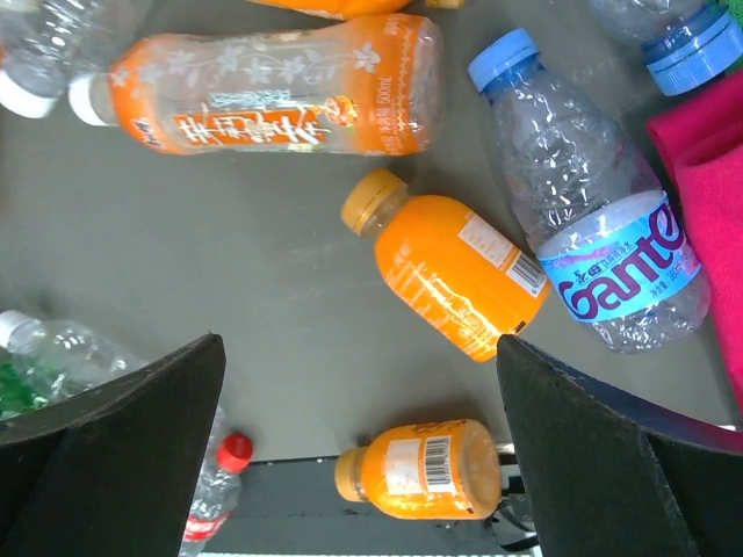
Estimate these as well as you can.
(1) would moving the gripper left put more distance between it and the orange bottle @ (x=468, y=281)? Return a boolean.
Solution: True
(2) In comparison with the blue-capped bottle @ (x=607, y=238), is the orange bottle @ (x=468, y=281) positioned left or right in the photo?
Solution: Left
